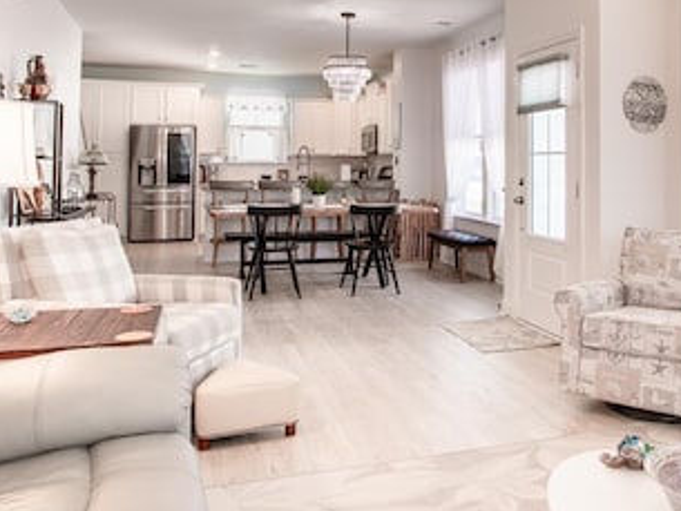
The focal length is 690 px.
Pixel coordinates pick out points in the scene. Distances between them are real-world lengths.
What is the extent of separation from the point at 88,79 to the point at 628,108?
8748mm

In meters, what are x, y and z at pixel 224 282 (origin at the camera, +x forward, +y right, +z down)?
(3.84, -0.58, 0.13)

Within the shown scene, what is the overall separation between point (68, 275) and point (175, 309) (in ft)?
1.61

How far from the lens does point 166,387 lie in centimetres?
184

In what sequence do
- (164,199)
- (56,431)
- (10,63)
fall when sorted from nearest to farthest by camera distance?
(56,431), (10,63), (164,199)

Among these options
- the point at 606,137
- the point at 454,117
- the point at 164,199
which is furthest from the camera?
the point at 164,199

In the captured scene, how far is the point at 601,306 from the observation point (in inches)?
130

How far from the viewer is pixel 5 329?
2486 mm

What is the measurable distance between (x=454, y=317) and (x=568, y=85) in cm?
203

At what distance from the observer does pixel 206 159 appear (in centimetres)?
1097

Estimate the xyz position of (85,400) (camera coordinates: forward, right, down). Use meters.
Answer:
(1.78, -0.58, 0.33)

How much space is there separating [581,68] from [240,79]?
7850 millimetres

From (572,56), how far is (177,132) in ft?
24.4

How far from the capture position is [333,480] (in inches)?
106

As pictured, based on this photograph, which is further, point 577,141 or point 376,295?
point 376,295

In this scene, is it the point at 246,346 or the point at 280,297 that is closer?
the point at 246,346

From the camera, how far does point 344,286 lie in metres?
6.94

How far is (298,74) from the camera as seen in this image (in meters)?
11.2

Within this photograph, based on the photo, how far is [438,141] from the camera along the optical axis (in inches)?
346

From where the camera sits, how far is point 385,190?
10.0m

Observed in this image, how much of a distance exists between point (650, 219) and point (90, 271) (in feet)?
10.7

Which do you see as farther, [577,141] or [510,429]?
[577,141]

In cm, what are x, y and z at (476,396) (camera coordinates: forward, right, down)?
(357, 71, 72)
